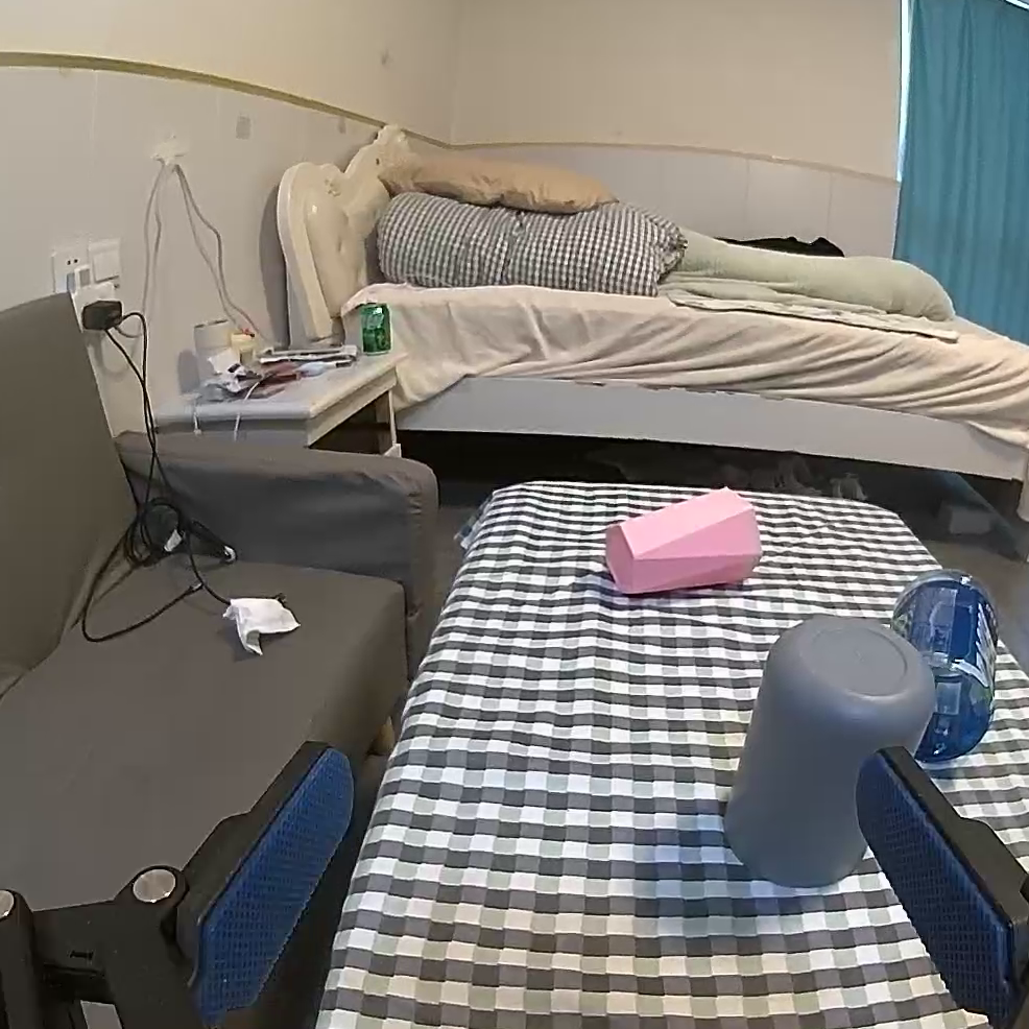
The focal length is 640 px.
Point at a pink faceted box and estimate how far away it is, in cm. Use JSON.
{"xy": [704, 541], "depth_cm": 43.2}
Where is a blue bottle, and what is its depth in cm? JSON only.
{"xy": [941, 612], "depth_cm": 32.5}
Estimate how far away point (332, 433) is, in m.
1.224
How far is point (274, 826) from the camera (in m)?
0.079
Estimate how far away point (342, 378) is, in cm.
113.9
